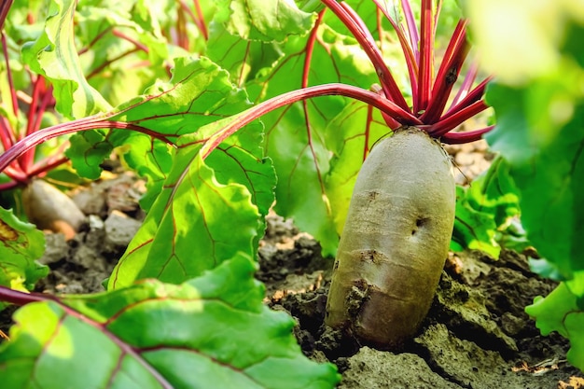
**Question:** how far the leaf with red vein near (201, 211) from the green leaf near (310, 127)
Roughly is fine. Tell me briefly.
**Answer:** roughly 0.22 m

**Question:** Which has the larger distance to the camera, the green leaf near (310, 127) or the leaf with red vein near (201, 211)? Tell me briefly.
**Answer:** Probably the green leaf.

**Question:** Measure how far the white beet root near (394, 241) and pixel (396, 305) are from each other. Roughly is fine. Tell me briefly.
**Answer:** 0.04 m

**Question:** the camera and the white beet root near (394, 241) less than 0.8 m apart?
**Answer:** yes

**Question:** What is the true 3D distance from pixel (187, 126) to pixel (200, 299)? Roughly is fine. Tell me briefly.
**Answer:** About 0.19 m.

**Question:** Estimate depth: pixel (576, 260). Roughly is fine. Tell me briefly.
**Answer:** Around 0.44 m.

